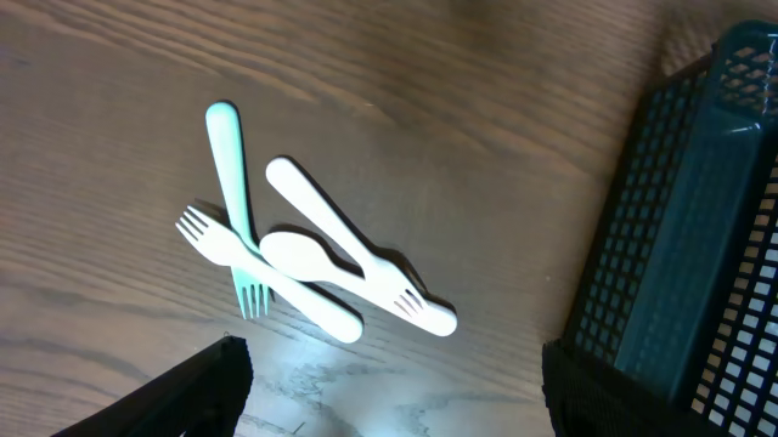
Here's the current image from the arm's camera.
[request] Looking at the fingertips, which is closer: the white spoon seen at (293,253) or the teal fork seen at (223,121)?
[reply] The white spoon
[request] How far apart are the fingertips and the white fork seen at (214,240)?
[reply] Approximately 229 mm
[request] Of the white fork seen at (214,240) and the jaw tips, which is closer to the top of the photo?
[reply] The white fork seen at (214,240)
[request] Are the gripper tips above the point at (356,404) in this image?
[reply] Yes
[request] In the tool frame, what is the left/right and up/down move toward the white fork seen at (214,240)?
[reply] 128 mm to the left; 67 mm down
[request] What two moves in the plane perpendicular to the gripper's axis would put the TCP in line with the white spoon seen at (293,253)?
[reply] 73 mm to the left; 79 mm down
